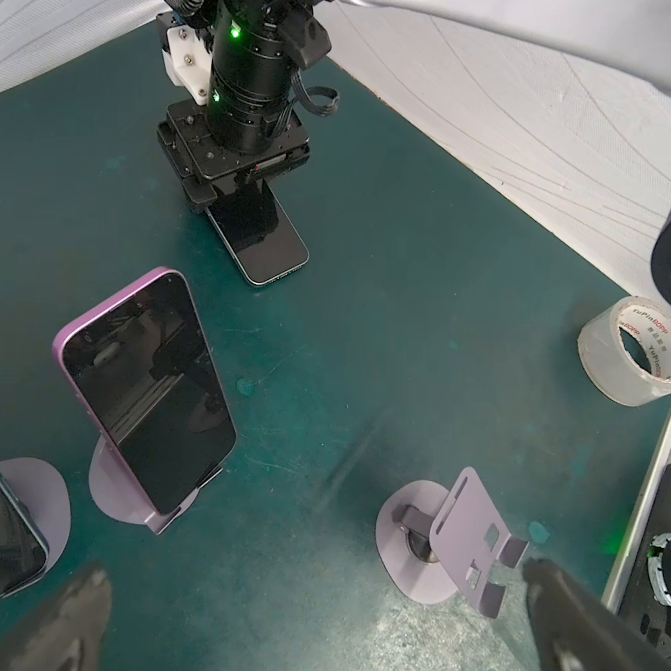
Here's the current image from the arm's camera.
From the camera, how far is the phone stand at pixel [442, 532]?
(A) 15.1 centimetres
(B) 27.1 centimetres
B
How wide is the purple phone at pixel [133, 352], so I know how far to open the claw?
(A) 2.4 centimetres
(B) 1.4 centimetres
(C) 4.1 centimetres
(D) 6.9 centimetres
D
Which of these is closer to the viewer: the purple phone at pixel [133, 352] or the tape roll at pixel [631, 382]?
(A) the purple phone
(B) the tape roll
A
